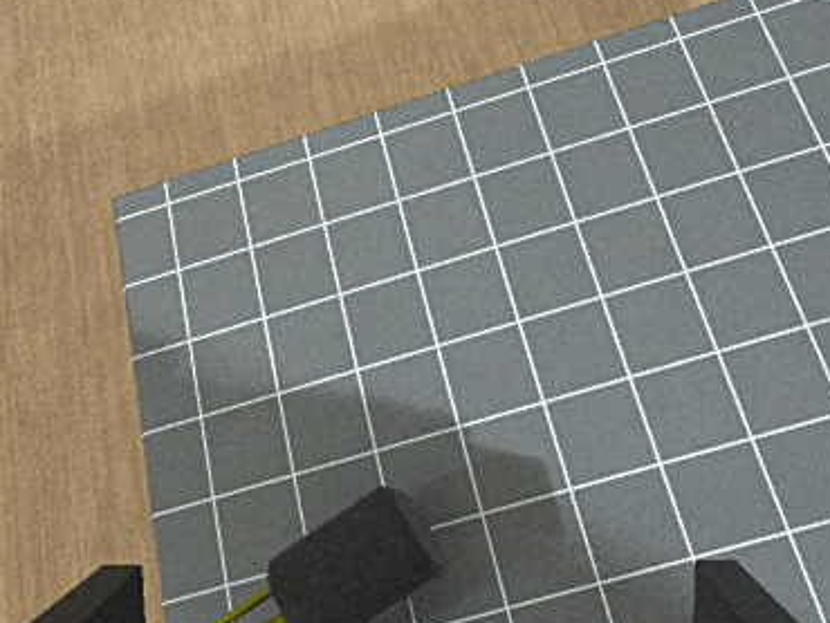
Query: Give the lateral move that would center the gripper on the plug. (in centimetres)
Result: 1.7 left
Query: In the wrist camera image, what side-to-side and up-down translation aligns the tool tip with the spot at x=234, y=426? (in centimetres)
Result: 5.6 left, 1.9 up
Query: From the camera, how far is the plug? (in centimetres) Digits only.
Result: 16.8
